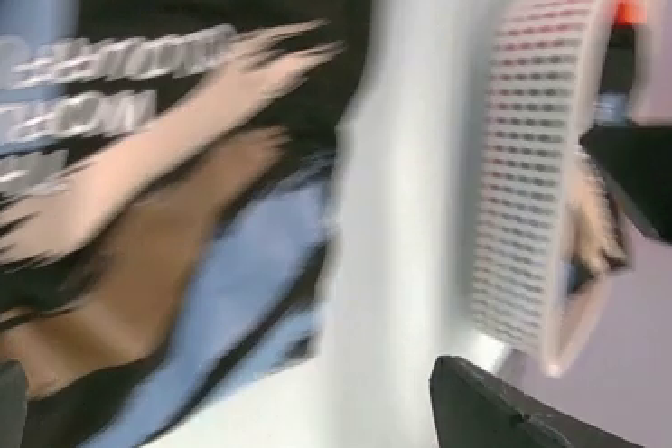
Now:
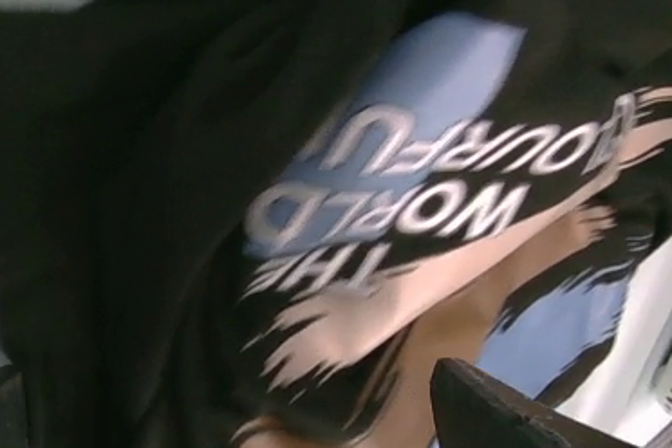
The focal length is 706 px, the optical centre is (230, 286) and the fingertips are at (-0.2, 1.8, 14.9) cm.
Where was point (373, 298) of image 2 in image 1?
[65, 195]
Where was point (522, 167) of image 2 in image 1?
[135, 72]
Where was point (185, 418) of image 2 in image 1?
out of view
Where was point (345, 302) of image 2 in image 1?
[48, 201]
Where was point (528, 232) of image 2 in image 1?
[185, 135]
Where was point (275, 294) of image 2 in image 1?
out of view
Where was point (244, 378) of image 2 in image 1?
out of view
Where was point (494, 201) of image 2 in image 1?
[133, 104]
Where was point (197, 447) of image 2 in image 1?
out of view
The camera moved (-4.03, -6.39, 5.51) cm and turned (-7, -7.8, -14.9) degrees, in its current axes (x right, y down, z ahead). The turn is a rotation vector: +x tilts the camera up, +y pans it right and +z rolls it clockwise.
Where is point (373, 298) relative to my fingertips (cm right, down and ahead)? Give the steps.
Same point in image 1: (65, 195)
Lens distortion: small
Corrected for the turn = (65, 195) rotated by (7, 7.8, 14.9) degrees = (200, 81)
Shift in y = 81 - 298 = -217 px
Pixels from centre = 81 - 286 = -205 px
Depth = (focal length · move down - pixels from centre · move ahead) / shift = (706 · (-6.39) - (-205) · 5.51) / (-217) = (-4511.34 - (-1129.55)) / (-217) = -3381.79 / (-217) = 15.6 cm
Right of the camera = (x - centre x) · depth / focal length = (373 - 230) · 15.6 / 706 = 3.2 cm
Down from the camera = (y - centre y) · depth / focal length = (298 - 286) · 15.6 / 706 = 0.3 cm
From the fingertips = (right, down, depth) - fingertips = (3.2, 0.3, 15.6) - (-0.2, 1.8, 14.9) = (3.4, -1.5, 0.7) cm
Between the fingers? no
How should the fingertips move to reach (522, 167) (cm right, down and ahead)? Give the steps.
Same point in image 1: (135, 72)
Lens distortion: small
Corrected for the turn = (135, 72) rotated by (7, 7.8, 14.9) degrees = (301, -30)
Shift in x = 301 - 522 = -221 px
Pixels from centre = 301 - 230 = 71 px
Depth = (focal length · move right - pixels from centre · move ahead) / shift = (706 · (-4.03) - 71 · 5.51) / (-221) = (-2845.18 - 391.21) / (-221) = -3236.39 / (-221) = 14.6 cm
Right of the camera = (x - centre x) · depth / focal length = (522 - 230) · 14.6 / 706 = 6.0 cm
Down from the camera = (y - centre y) · depth / focal length = (167 - 286) · 14.6 / 706 = -2.5 cm
From the fingertips = (right, down, depth) - fingertips = (6.0, -2.5, 14.6) - (-0.2, 1.8, 14.9) = (6.2, -4.3, -0.3) cm
Between the fingers? no
